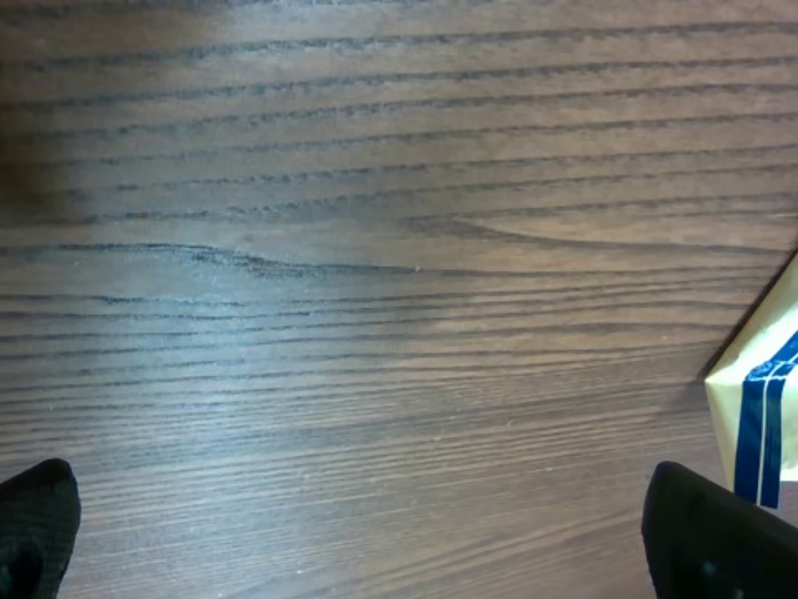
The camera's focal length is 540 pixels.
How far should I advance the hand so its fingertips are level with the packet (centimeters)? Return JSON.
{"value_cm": 9.5}
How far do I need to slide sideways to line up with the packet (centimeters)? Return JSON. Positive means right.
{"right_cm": 16.5}
